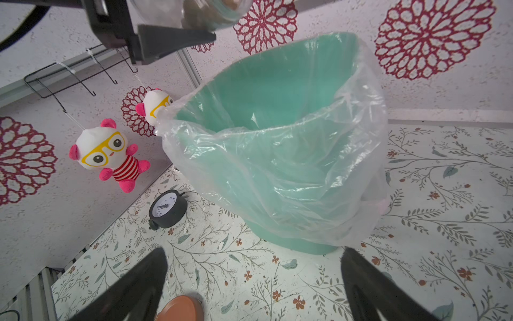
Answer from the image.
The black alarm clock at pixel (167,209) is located 0.44 m from the end effector's fingertips.
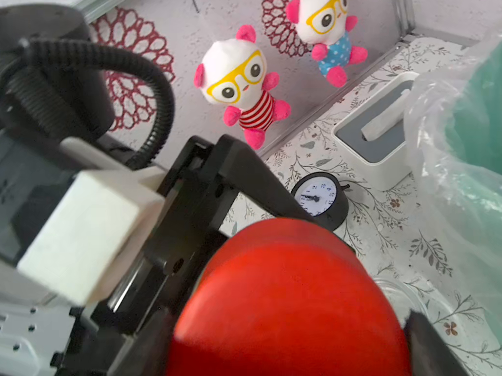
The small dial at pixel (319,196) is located 0.42 m from the end effector's fingertips.
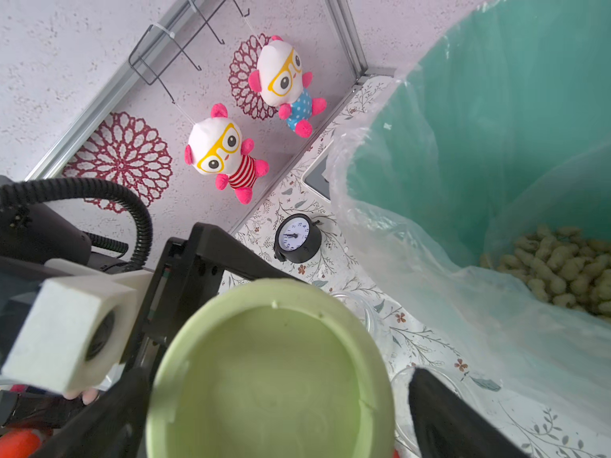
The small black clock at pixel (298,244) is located 0.42 m from the end effector's fingertips.
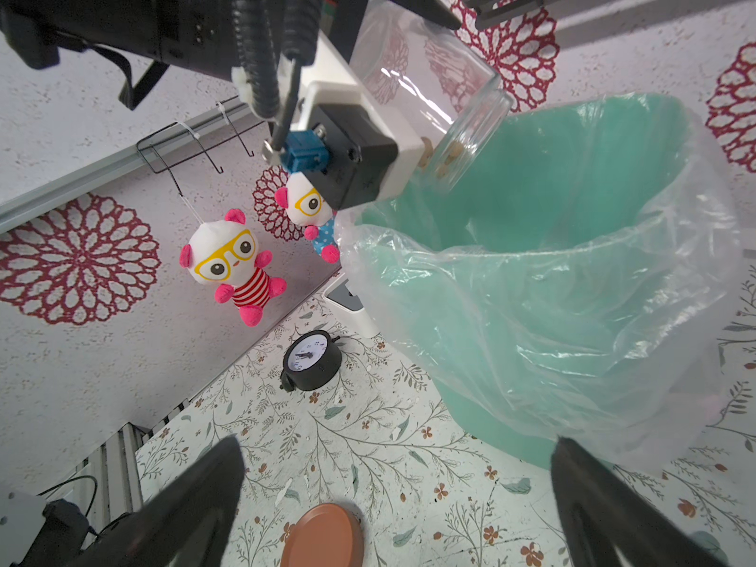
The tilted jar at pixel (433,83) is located 0.18 m from the end effector's fingertips.
